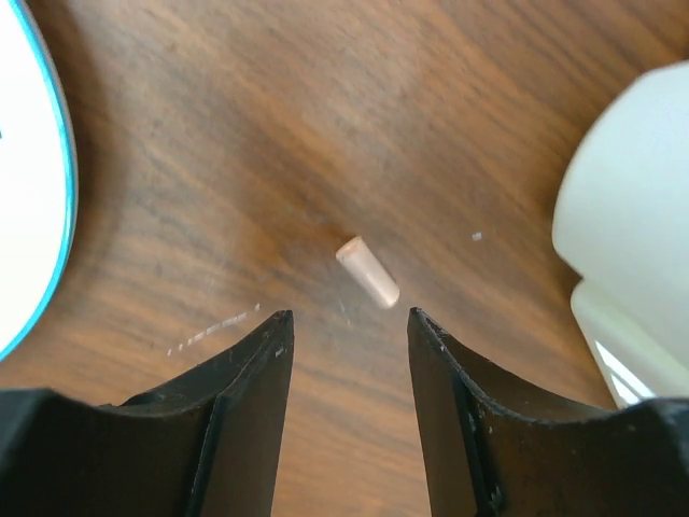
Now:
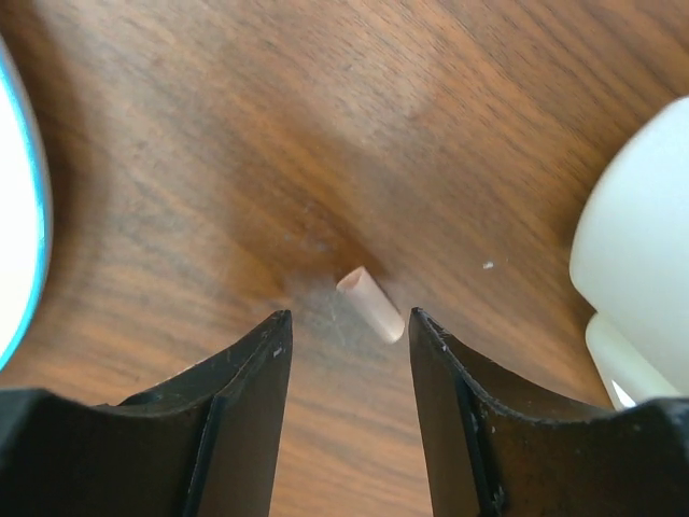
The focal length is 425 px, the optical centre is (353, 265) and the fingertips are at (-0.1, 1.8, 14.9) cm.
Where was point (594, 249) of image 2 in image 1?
[576, 219]
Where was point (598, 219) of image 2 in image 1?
[576, 190]
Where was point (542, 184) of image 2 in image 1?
[524, 158]
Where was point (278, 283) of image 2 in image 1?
[281, 253]
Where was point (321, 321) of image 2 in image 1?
[322, 288]
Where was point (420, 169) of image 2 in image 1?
[410, 145]
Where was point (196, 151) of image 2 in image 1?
[206, 129]
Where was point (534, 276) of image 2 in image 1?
[520, 246]
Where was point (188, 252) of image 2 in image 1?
[200, 223]
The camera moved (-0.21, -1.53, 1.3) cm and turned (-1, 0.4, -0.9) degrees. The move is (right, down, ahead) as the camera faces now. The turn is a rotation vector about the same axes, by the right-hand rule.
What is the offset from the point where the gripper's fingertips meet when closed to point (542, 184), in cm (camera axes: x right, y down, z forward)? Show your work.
Same point in image 1: (524, 158)
Lens distortion: small
Without the rotation = (524, 158) rotated by (1, -0.4, 0.9) degrees = (523, 153)
Shift in y = 153 - 184 = -31 px
Pixels from centre = 153 - 265 = -112 px
Depth = (focal length * move down - pixels from centre * move ahead) / shift = (425 * (-1.53) - (-112) * 1.3) / (-31) = (-650.25 - (-145.6)) / (-31) = -504.65 / (-31) = 16.3 cm
Right of the camera = (x - centre x) * depth / focal length = (542 - 353) * 16.3 / 425 = 7.2 cm
Down from the camera = (y - centre y) * depth / focal length = (184 - 265) * 16.3 / 425 = -3.1 cm
Offset = (right, down, depth) - fingertips = (7.2, -3.1, 16.3) - (-0.1, 1.8, 14.9) = (7.3, -4.9, 1.4) cm
Would closing now pinch that exact spot? no
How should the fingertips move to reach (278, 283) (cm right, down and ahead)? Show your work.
Same point in image 1: (281, 253)
Lens distortion: small
Without the rotation = (281, 253) rotated by (1, -0.4, 0.9) degrees = (278, 244)
Shift in y = 244 - 283 = -39 px
Pixels from centre = 244 - 265 = -21 px
Depth = (focal length * move down - pixels from centre * move ahead) / shift = (425 * (-1.53) - (-21) * 1.3) / (-39) = (-650.25 - (-27.3)) / (-39) = -622.95 / (-39) = 16.0 cm
Right of the camera = (x - centre x) * depth / focal length = (278 - 353) * 16.0 / 425 = -2.8 cm
Down from the camera = (y - centre y) * depth / focal length = (283 - 265) * 16.0 / 425 = 0.7 cm
Offset = (right, down, depth) - fingertips = (-2.8, 0.7, 16.0) - (-0.1, 1.8, 14.9) = (-2.7, -1.1, 1.1) cm
Would closing now pinch that exact spot? no
